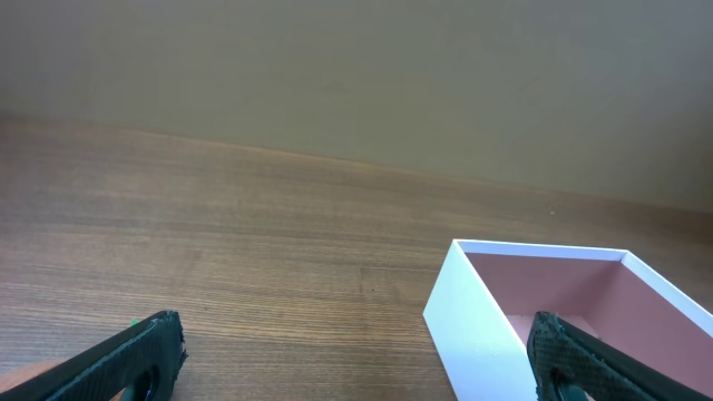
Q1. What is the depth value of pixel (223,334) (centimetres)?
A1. 28.7

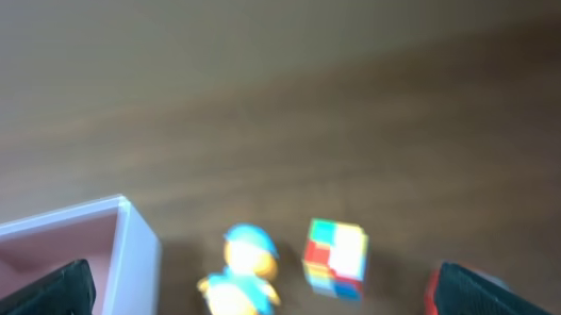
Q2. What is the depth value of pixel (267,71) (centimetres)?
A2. 65.8

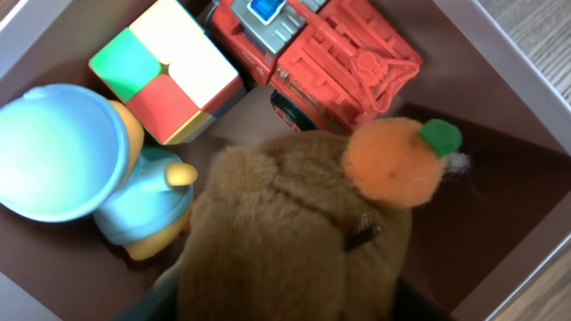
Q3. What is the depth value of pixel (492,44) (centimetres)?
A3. 10.4

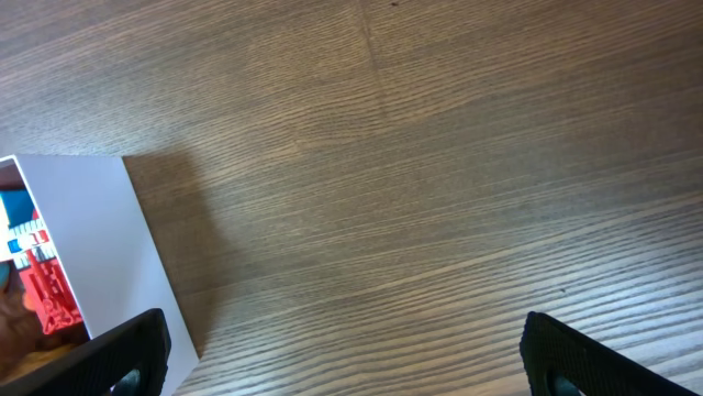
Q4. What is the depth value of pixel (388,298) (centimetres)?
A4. 29.7

